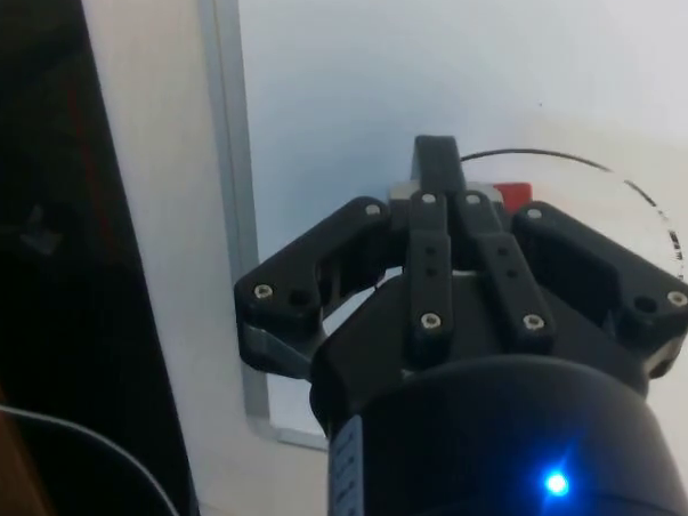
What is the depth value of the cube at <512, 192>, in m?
0.315 meters.
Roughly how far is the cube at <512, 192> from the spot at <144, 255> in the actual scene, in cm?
22.6 centimeters.
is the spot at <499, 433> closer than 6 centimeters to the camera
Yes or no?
No.
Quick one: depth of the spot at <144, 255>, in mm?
422 millimeters.
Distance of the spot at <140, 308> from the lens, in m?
0.530 meters.
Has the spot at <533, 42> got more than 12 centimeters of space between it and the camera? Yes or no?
Yes.
